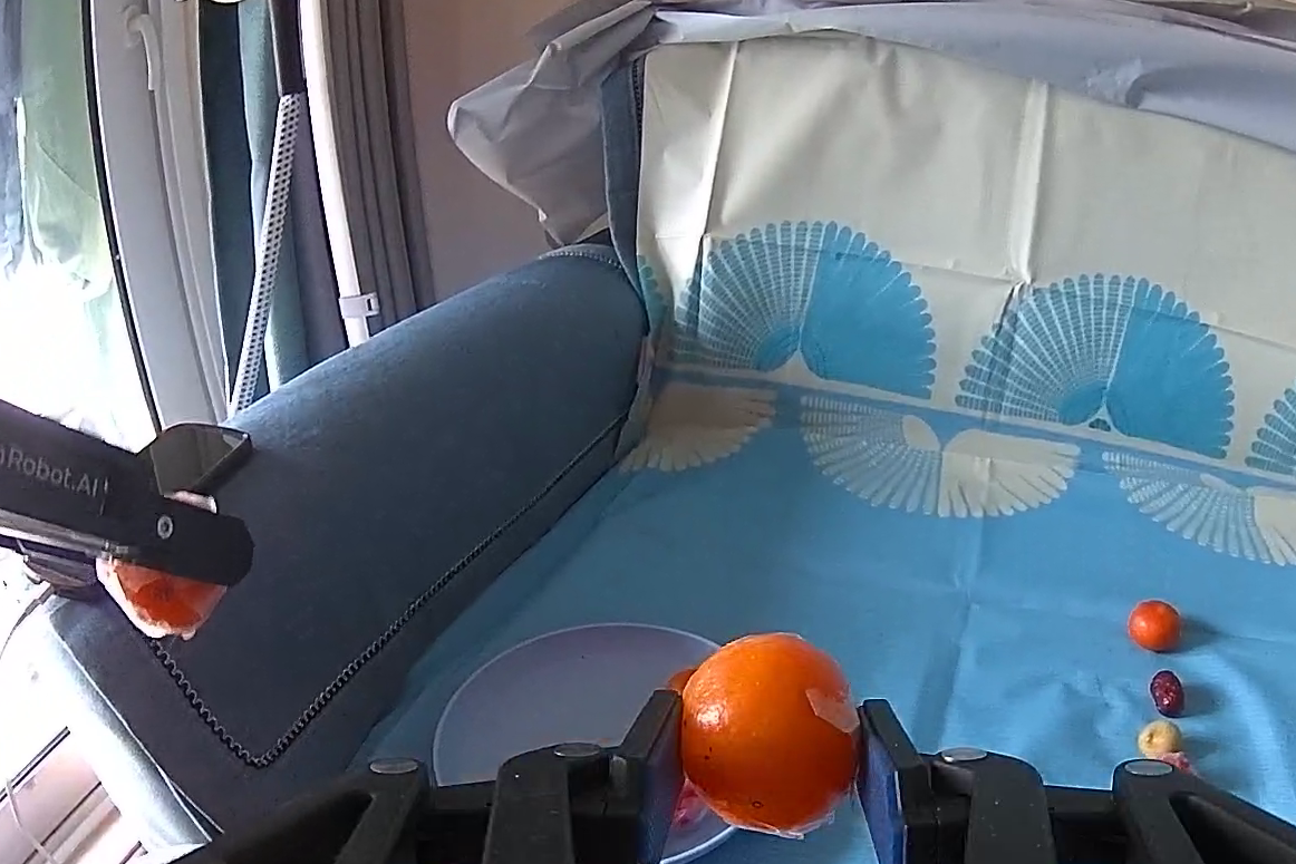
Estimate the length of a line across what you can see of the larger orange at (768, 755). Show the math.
Physical size ≈ 3.3 cm
Opposite edges: (767, 831), (771, 633)
Size in pixels = √((771 - 767)² + (831 - 633)²) = 198 px
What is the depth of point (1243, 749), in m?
0.44
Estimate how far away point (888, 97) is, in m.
0.70
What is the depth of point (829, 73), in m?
0.70
